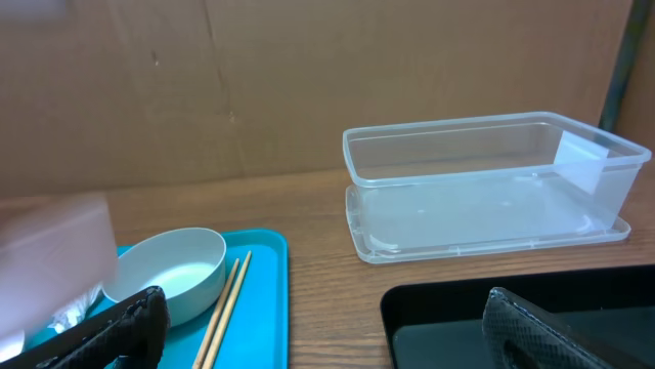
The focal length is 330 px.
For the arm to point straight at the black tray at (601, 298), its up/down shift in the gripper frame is 15 centimetres down.
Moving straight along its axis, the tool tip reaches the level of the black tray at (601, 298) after 16 centimetres.
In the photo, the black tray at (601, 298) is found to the right of the gripper.
